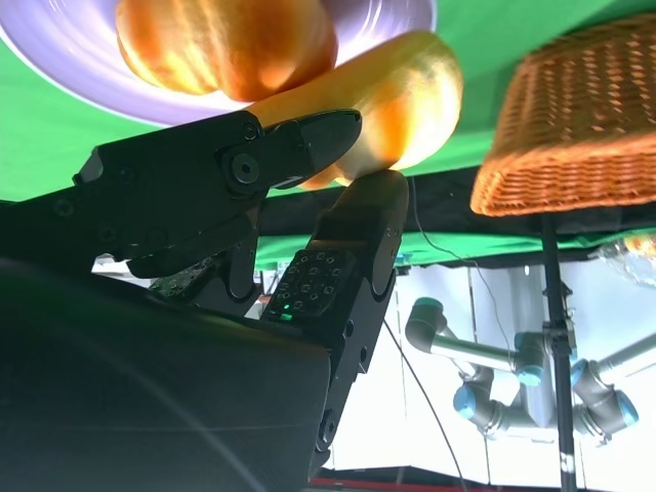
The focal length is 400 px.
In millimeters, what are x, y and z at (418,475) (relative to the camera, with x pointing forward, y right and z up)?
(1921, 413, -1120)

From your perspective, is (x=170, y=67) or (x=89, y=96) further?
(x=89, y=96)

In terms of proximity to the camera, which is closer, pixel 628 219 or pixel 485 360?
pixel 628 219

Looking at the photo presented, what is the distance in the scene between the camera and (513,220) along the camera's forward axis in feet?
2.516

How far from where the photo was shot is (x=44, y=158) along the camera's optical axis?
35.5 centimetres

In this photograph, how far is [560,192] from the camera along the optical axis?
0.366 metres

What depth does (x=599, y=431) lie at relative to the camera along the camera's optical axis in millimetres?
1428

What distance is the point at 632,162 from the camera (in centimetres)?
34.6

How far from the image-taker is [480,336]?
1766mm

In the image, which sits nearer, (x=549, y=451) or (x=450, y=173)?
(x=450, y=173)

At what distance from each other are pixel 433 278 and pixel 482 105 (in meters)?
1.576

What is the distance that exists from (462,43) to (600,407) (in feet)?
5.372

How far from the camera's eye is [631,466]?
1.592m

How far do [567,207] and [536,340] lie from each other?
1094 millimetres

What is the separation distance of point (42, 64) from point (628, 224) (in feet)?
2.809

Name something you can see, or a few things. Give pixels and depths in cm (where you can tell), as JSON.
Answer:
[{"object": "plate", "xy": [72, 77], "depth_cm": 19.7}, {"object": "held roll", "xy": [406, 97]}, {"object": "basket", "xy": [574, 123], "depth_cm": 21.7}]

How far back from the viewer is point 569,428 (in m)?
0.706

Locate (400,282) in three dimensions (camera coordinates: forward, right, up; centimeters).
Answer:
(189.3, 31.5, -17.7)
